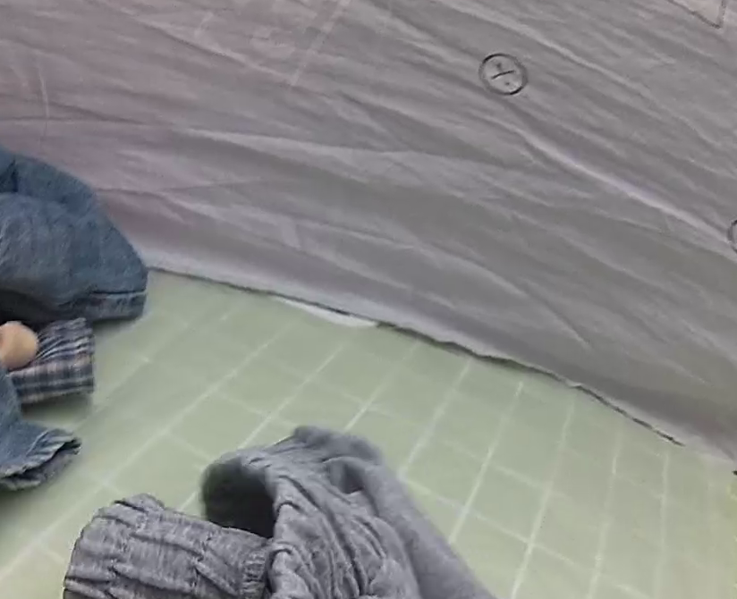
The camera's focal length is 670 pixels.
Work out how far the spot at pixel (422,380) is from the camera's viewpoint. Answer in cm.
41.6
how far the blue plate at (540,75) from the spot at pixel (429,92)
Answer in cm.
no blue plate in view
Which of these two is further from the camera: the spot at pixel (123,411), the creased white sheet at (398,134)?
creased white sheet at (398,134)
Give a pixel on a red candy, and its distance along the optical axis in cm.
not in frame
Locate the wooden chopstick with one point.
not found
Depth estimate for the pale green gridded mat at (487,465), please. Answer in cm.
35.9
